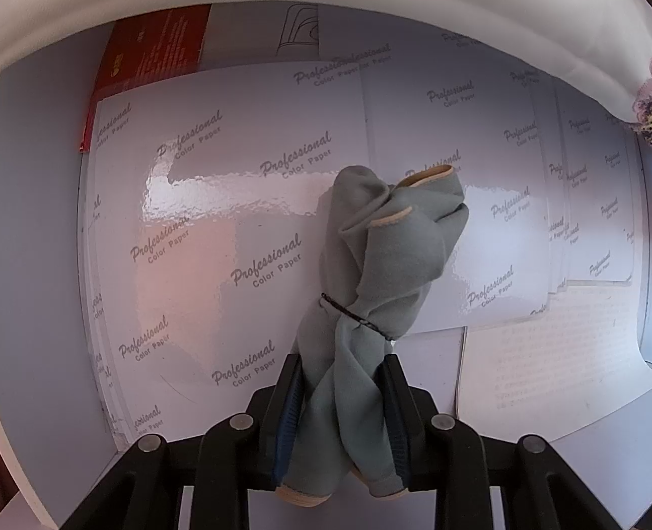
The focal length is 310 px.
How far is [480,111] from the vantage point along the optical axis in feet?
0.446

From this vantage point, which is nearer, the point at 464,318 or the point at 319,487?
the point at 319,487

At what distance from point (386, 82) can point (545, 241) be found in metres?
0.121

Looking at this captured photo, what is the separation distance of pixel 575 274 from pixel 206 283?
20.7 centimetres

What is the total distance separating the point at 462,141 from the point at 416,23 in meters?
0.077

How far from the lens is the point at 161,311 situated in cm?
12.3

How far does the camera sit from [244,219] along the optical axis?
128 mm

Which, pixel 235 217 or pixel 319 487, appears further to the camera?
pixel 235 217

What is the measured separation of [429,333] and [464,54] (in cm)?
15.5

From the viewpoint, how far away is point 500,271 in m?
0.140

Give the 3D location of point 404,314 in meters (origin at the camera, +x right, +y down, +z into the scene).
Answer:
(0.027, 0.017, 0.104)

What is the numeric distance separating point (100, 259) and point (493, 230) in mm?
191

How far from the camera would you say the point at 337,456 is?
96mm

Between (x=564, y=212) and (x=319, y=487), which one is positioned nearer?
(x=319, y=487)

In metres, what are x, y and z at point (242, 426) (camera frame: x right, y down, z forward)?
(-0.023, 0.043, 0.073)

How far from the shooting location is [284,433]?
0.254 ft

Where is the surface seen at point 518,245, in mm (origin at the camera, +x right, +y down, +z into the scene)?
(101, -11, 141)

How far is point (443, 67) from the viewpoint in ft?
0.436

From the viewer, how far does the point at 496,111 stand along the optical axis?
137 millimetres

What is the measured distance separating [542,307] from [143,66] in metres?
0.255

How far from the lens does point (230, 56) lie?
4.84 inches
